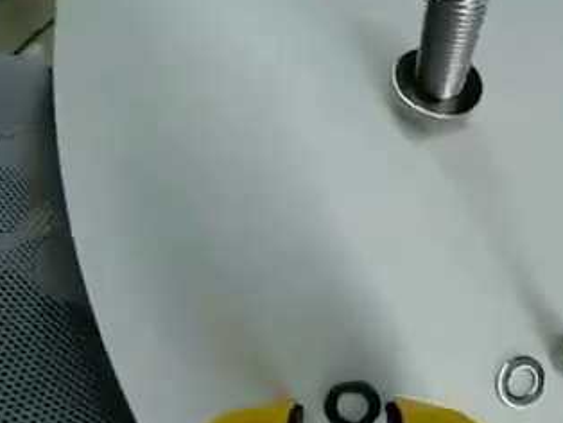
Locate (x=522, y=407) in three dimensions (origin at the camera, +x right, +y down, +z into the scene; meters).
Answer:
(0.083, 0.069, 0.100)

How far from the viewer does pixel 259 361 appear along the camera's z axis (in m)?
0.13

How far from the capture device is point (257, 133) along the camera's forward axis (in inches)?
6.26

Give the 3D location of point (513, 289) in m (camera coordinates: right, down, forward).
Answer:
(0.082, 0.027, 0.116)

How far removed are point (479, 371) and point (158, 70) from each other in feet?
0.67

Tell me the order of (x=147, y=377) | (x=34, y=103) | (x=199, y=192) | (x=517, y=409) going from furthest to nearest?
(x=34, y=103), (x=199, y=192), (x=147, y=377), (x=517, y=409)

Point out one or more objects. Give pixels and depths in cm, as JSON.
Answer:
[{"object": "white desk", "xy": [264, 129], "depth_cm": 15.9}, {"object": "dark washer", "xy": [350, 409], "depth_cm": 11.5}, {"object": "threaded stud", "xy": [447, 36], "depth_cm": 10.1}]

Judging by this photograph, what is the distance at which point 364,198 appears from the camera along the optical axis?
0.14 m

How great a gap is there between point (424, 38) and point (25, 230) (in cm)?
21.6

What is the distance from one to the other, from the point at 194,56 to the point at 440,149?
13.1 centimetres

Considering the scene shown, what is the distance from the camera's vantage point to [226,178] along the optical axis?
0.15 m

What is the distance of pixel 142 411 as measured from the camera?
130 mm

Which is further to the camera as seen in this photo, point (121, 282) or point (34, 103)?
point (34, 103)

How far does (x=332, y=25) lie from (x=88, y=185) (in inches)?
5.63

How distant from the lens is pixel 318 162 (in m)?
0.15

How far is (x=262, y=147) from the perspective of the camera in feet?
0.51

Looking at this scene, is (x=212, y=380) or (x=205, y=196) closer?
(x=212, y=380)

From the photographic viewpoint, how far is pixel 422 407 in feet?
0.29
